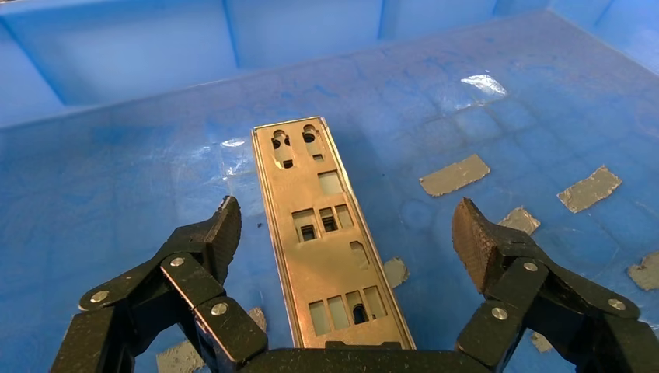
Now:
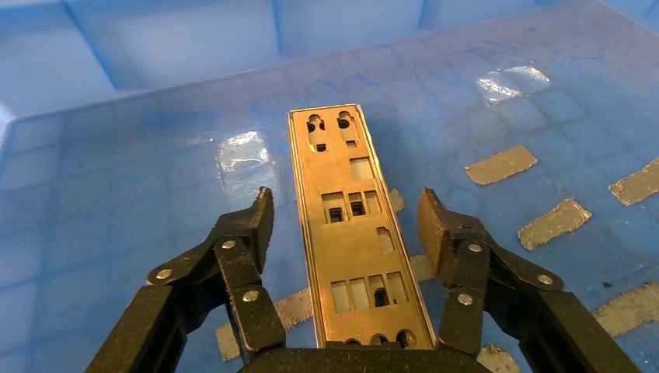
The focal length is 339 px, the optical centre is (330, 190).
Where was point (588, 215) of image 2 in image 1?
[537, 224]
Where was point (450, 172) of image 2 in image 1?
[404, 184]
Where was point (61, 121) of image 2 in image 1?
[4, 139]
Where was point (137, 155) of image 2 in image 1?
[85, 173]
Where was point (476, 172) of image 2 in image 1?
[430, 184]
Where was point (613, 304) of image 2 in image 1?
hidden
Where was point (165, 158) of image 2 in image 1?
[115, 175]
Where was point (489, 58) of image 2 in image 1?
[447, 68]
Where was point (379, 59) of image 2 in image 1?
[338, 70]
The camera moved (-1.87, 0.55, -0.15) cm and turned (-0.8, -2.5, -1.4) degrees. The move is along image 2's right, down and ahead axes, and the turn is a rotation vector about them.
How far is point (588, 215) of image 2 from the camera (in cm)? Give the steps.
Match in image 1: (537, 224)
Lens distortion: small
Corrected for the turn = (537, 224) rotated by (0.8, 2.5, 1.4) degrees = (557, 225)
Disparity in x = 557 − 588 = -31 px
Pixels from centre = 557 − 330 = 227 px
Depth = (focal length × move right − pixels from centre × move ahead) / disparity = (339 × (-1.87) − 227 × (-0.15)) / (-31) = (-633.93 − (-34.05)) / (-31) = -599.88 / (-31) = 19.4 cm
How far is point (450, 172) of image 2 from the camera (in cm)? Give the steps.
Match in image 1: (404, 184)
Lens distortion: small
Corrected for the turn = (404, 184) rotated by (0.8, 2.5, 1.4) degrees = (420, 181)
Disparity in x = 420 − 450 = -30 px
Pixels from centre = 420 − 330 = 90 px
Depth = (focal length × move right − pixels from centre × move ahead) / disparity = (339 × (-1.87) − 90 × (-0.15)) / (-30) = (-633.93 − (-13.5)) / (-30) = -620.43 / (-30) = 20.7 cm
